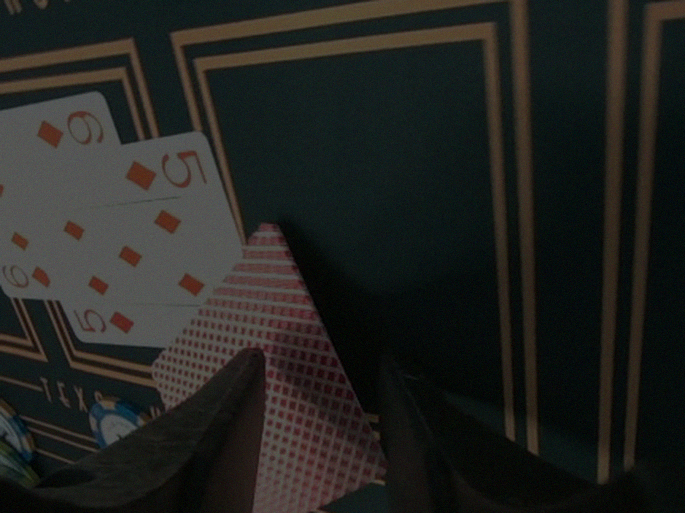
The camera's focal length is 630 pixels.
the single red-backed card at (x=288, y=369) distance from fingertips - 12 mm
